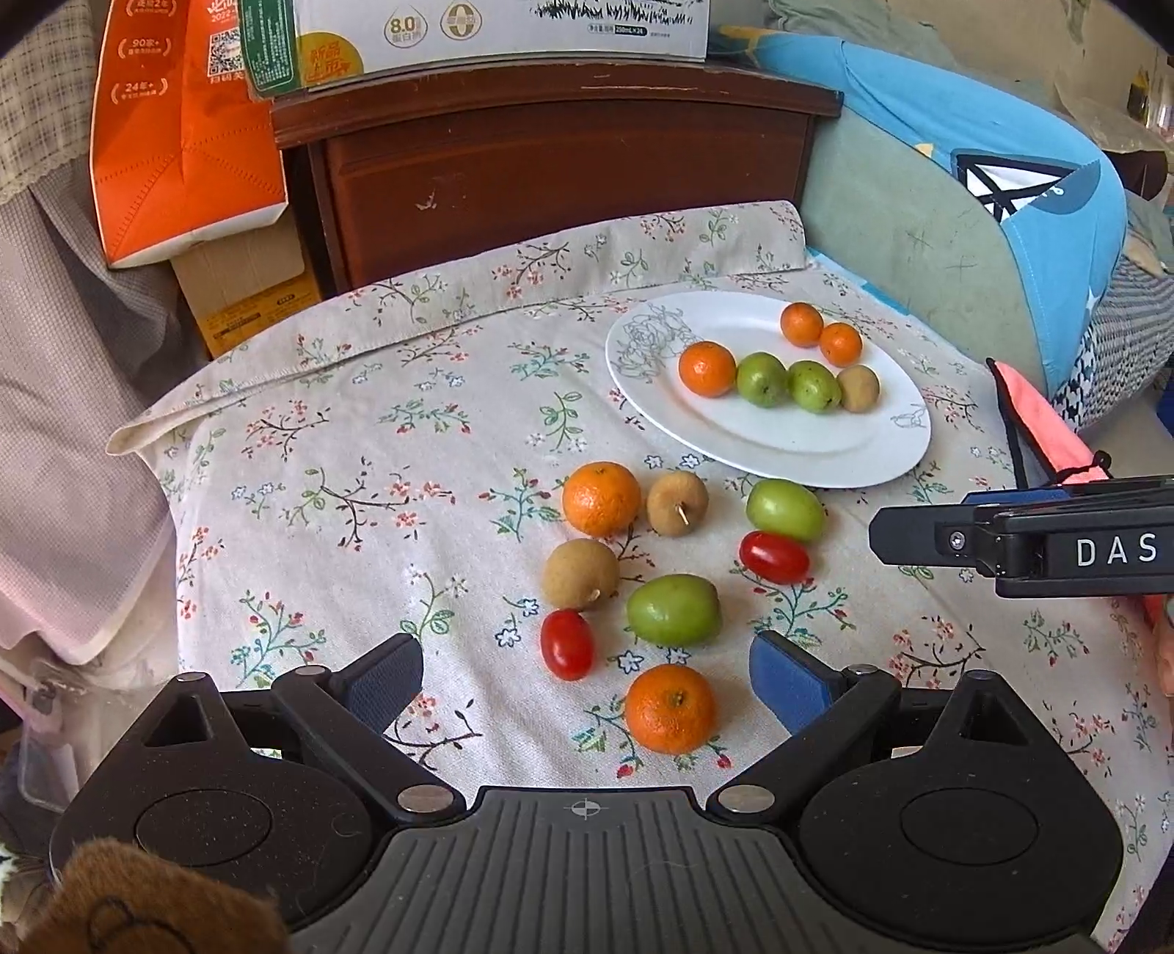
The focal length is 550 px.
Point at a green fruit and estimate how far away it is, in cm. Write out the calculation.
Location: (670, 610)
Edge pixels: (626, 616), (719, 605)
Span in the image = √((719 - 626)² + (616 - 605)²) = 94 px
Physical span ≈ 3.4 cm
Distance from the camera = focal length × physical span / span in the image = 550 × 3.4 / 94 = 19.9 cm
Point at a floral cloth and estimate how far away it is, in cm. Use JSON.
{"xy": [360, 475], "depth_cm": 26.1}
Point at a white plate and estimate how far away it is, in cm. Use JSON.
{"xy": [837, 448], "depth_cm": 27.5}
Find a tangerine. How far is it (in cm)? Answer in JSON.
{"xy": [670, 710], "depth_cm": 16.5}
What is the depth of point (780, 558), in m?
0.214
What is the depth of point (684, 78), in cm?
31.7
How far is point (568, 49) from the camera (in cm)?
31.7
